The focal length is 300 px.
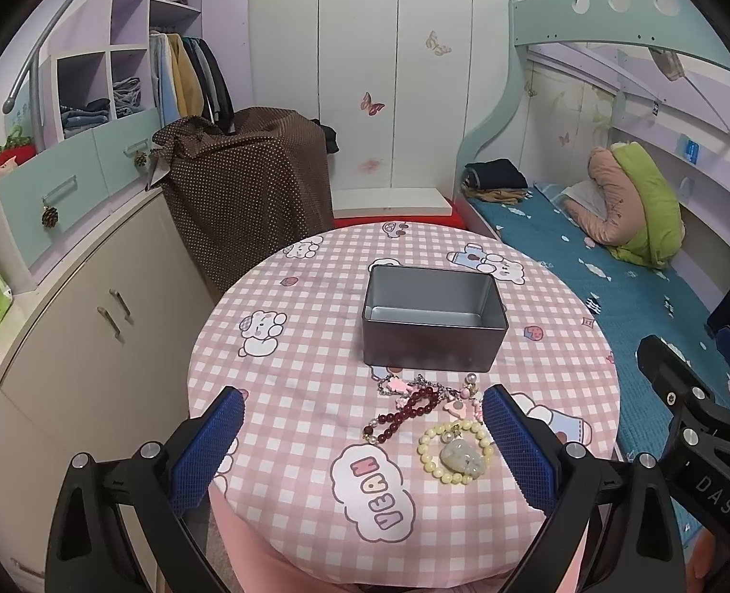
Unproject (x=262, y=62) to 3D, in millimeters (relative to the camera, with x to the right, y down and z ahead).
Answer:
(-529, -1218, 1111)

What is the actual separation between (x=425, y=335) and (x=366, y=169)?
1507 mm

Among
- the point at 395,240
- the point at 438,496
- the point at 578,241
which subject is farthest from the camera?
the point at 578,241

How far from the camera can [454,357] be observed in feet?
0.956

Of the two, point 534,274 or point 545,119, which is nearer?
point 534,274

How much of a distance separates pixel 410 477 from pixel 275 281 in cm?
33.4

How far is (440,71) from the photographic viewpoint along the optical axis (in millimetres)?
1202

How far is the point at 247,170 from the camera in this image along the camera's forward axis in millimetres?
806

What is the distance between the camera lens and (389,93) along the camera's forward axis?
4.248 feet

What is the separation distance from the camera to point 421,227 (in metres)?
0.562

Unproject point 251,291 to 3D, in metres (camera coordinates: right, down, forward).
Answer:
(-0.170, -0.008, 0.422)

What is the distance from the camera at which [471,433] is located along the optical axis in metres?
0.249

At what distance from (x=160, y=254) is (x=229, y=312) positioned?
0.665 m

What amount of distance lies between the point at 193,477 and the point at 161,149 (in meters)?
1.084

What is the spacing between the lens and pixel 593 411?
0.243 meters

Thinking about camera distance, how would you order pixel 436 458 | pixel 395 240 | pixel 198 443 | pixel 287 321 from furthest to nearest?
pixel 395 240 > pixel 287 321 > pixel 436 458 > pixel 198 443

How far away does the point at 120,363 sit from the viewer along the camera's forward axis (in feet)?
1.879

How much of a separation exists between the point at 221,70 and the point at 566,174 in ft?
7.061

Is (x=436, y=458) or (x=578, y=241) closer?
(x=436, y=458)

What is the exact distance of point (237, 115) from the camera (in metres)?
1.202

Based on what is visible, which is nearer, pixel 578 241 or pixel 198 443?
pixel 198 443

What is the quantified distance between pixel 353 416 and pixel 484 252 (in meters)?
0.372

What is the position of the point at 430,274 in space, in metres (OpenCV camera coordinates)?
(0.077, -0.026, 0.342)
